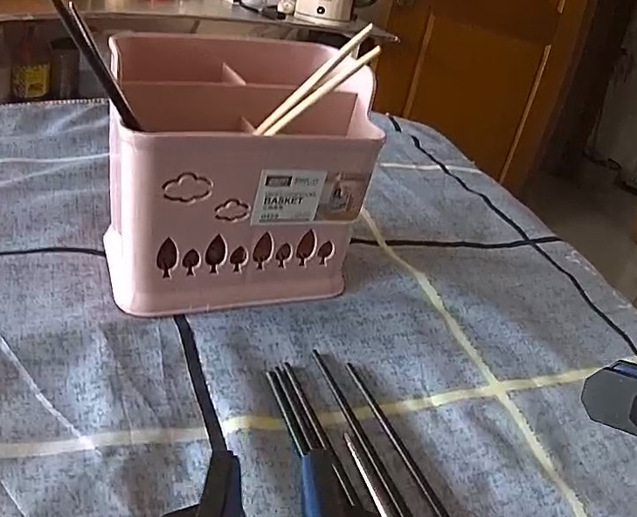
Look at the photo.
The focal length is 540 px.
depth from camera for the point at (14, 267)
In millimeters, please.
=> 298 mm
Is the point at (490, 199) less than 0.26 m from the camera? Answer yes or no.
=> no
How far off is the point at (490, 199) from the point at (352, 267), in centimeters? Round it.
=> 24 cm
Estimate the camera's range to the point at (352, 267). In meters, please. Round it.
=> 0.38 m
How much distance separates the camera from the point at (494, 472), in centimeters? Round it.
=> 25 cm
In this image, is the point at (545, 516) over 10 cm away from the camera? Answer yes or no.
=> yes
